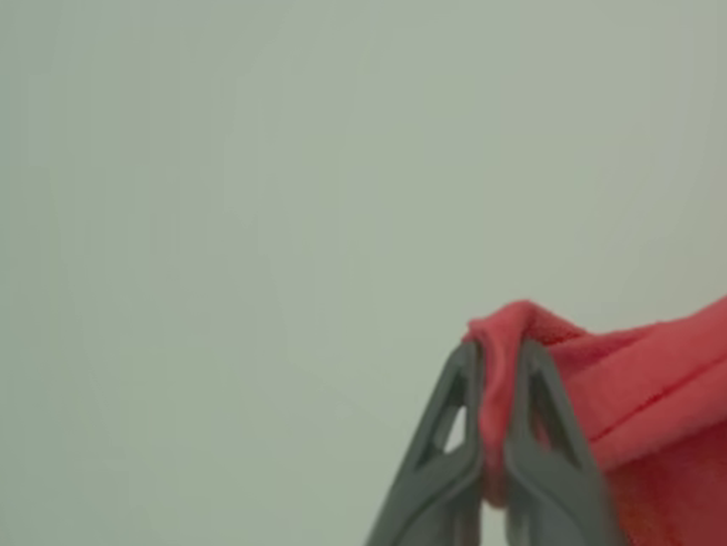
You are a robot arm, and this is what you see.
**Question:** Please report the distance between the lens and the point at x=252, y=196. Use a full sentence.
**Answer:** The camera's distance to the point at x=252, y=196 comes out to 39 centimeters.

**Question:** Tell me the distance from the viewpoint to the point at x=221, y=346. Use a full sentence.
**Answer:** The camera is separated from the point at x=221, y=346 by 39 centimeters.

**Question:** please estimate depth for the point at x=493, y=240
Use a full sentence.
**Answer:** The distance between the lens and the point at x=493, y=240 is 38 centimeters.

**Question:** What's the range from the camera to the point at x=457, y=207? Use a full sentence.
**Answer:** In camera coordinates, the point at x=457, y=207 has a depth of 38 centimeters.

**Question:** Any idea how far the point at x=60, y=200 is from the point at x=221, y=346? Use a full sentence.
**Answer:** The actual distance between the point at x=60, y=200 and the point at x=221, y=346 is close to 11 centimeters.

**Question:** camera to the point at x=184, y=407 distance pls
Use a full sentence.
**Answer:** The range from the camera to the point at x=184, y=407 is 38 centimeters.

